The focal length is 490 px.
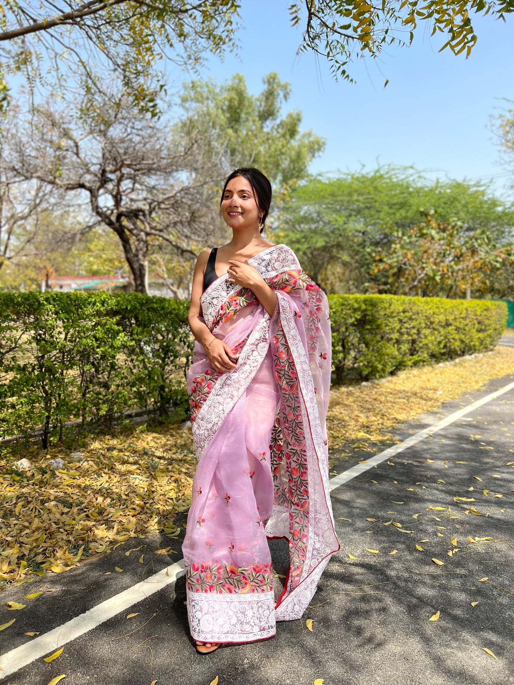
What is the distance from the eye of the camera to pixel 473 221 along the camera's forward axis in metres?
27.3

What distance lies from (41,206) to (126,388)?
16.9 m

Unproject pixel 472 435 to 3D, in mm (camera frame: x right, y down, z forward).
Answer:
(2691, 1170, 6160)

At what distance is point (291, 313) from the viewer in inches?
107

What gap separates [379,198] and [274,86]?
1594 cm

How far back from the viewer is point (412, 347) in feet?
37.4

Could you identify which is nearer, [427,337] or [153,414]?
[153,414]

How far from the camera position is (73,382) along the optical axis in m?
4.77

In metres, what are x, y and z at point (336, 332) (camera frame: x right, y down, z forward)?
(1.39, -0.18, 8.65)

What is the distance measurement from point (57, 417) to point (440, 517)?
348 centimetres

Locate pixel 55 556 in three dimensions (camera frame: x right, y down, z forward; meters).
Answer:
(-1.30, 1.38, 3.18)

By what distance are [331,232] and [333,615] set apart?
24.9 meters

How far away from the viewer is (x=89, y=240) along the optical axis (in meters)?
18.2

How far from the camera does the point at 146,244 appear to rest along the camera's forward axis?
11.8 meters

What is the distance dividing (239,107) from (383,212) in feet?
51.5

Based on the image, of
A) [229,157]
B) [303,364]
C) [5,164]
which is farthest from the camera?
[229,157]

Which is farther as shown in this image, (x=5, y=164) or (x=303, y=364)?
(x=5, y=164)

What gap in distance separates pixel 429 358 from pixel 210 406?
10.4 meters

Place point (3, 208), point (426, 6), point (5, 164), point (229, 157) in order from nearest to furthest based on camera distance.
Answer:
1. point (426, 6)
2. point (5, 164)
3. point (229, 157)
4. point (3, 208)

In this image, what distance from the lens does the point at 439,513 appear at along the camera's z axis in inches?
152

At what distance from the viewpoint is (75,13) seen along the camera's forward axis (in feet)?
18.3

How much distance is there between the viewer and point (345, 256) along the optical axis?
88.6ft

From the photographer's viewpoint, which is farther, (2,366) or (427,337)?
(427,337)
